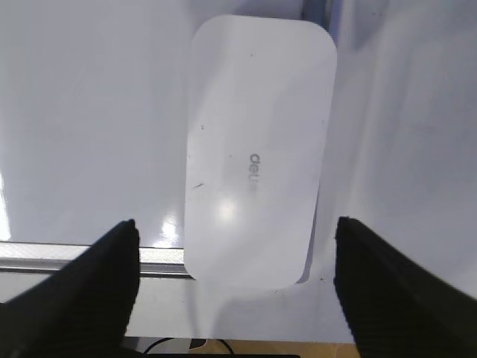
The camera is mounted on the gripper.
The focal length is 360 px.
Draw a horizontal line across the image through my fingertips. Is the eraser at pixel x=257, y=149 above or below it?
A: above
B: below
A
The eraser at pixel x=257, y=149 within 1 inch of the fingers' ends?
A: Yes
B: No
B
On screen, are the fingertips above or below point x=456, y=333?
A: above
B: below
A
